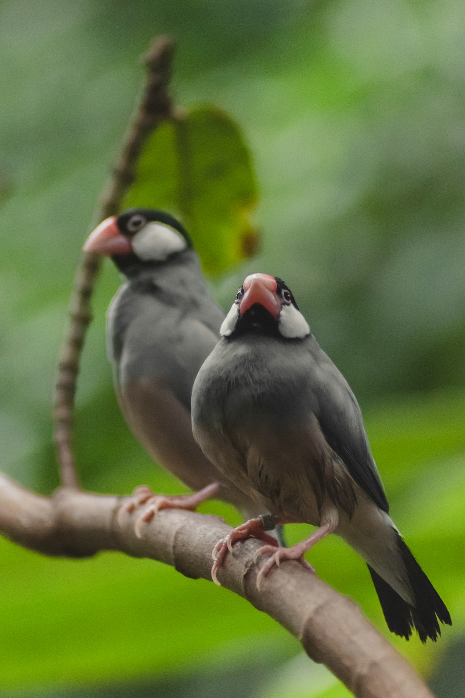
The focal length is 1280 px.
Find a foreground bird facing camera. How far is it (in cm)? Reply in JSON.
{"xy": [300, 449], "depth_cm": 42.5}
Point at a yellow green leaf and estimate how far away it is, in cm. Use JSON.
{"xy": [202, 184], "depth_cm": 59.1}
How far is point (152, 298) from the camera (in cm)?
56.6
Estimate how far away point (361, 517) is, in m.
0.431
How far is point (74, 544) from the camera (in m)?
0.550
